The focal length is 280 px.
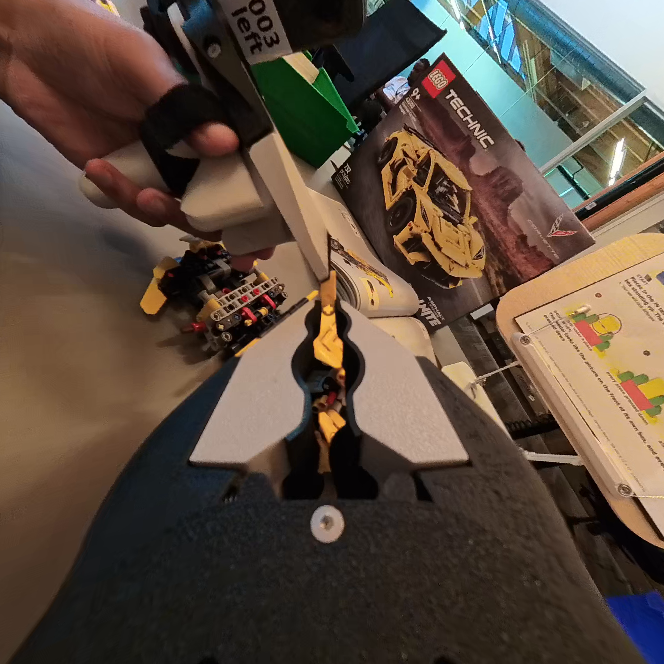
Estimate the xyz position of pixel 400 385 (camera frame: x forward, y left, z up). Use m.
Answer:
(0.084, -0.021, -0.016)

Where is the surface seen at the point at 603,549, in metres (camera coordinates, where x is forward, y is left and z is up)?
(2.445, -2.388, -1.908)

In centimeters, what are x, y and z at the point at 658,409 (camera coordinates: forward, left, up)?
(32.8, -38.5, -9.2)

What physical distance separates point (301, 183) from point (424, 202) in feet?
1.415

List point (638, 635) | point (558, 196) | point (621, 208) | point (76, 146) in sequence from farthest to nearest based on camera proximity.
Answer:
point (621, 208) → point (558, 196) → point (638, 635) → point (76, 146)

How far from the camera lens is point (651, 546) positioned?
1554mm

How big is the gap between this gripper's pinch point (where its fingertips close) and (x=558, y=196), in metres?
0.435

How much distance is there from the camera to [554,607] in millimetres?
41

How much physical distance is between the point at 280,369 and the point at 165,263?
0.528 ft

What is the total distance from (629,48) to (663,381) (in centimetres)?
438.0

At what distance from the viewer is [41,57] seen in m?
0.130

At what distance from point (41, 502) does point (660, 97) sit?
4.560 metres

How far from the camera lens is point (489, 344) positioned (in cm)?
373.6

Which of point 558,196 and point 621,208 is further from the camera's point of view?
point 621,208

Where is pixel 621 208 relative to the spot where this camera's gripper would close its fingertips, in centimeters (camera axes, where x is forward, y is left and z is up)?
(167.4, -190.2, 79.8)

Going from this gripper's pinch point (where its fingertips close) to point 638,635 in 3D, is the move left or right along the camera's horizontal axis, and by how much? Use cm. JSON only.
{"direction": "right", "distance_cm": 32.0}

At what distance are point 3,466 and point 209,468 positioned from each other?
12.4 centimetres

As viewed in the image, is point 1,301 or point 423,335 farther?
point 423,335

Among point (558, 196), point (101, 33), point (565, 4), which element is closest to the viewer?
point (101, 33)

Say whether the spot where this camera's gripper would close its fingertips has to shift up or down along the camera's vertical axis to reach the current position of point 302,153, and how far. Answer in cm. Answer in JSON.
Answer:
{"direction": "up", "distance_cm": 31.9}

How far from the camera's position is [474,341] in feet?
11.224

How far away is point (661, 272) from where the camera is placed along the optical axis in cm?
35.5

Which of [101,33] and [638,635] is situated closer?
[101,33]

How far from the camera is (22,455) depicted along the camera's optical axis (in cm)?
12.1

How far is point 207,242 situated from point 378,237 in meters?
0.393

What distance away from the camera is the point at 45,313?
151mm

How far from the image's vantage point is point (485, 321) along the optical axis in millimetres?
3830
